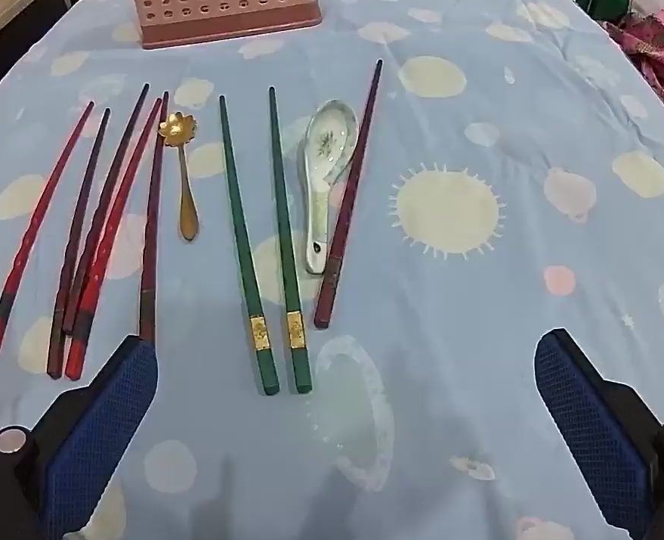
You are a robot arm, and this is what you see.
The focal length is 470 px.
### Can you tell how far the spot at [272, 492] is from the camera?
Approx. 18.2 cm

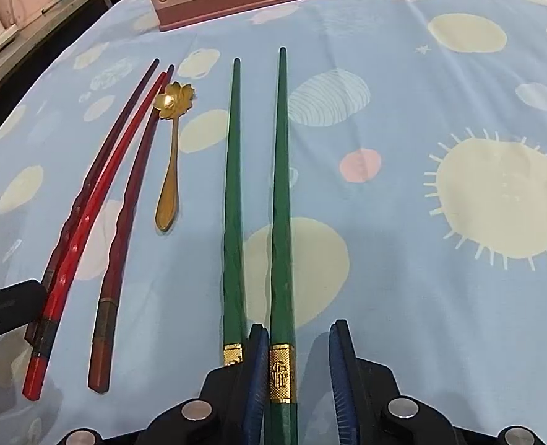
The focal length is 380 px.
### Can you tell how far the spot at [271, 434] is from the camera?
Approx. 10.6 cm

